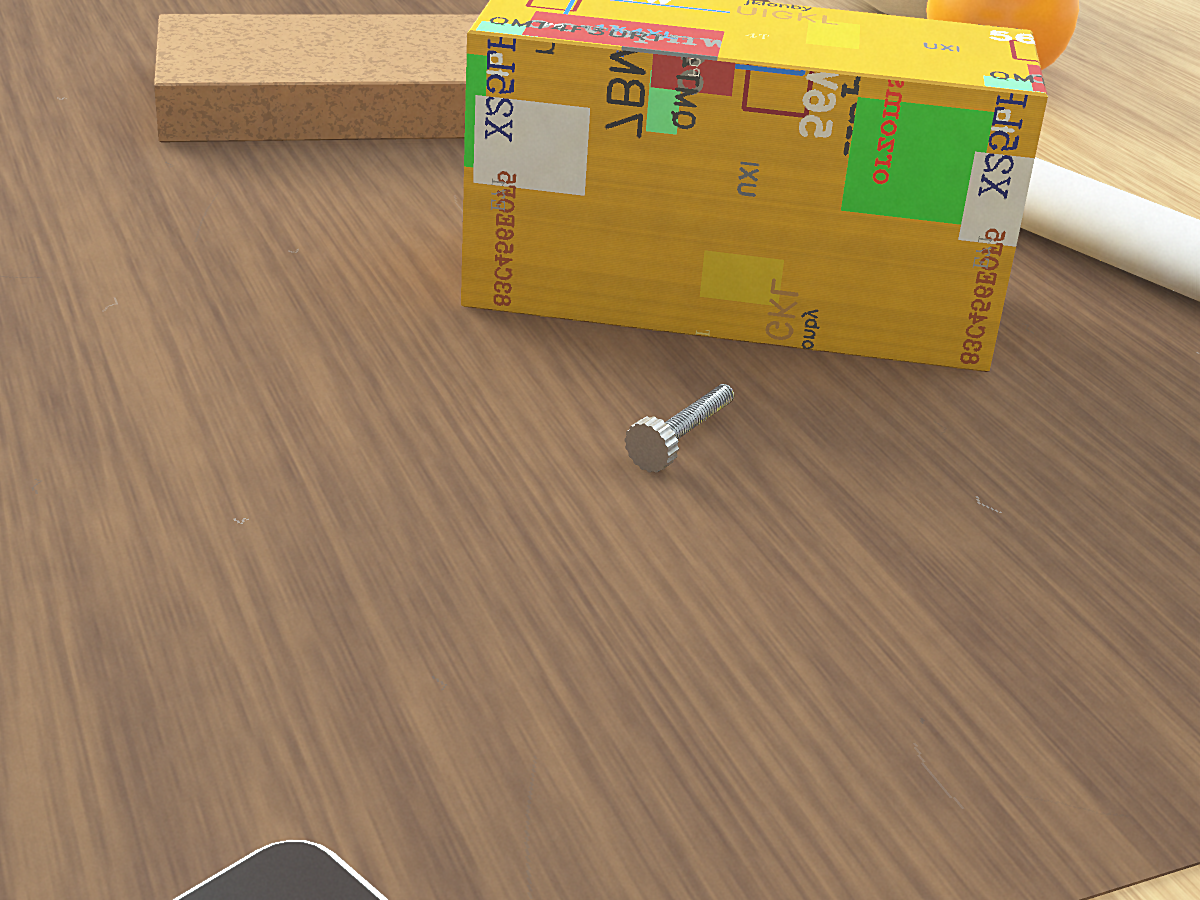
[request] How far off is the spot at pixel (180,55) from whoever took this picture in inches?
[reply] Around 25.1 inches
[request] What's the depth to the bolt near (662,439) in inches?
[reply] Around 17.4 inches
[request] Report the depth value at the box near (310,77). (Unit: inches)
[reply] Around 24.6 inches
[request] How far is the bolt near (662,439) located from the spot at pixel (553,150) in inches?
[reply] Around 4.1 inches
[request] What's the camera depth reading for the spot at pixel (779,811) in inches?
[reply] Around 13.5 inches
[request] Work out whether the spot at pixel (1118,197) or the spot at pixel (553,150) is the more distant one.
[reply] The spot at pixel (1118,197)
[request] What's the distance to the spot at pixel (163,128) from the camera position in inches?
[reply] Around 24.4 inches
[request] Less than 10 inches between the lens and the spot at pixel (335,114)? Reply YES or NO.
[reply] NO
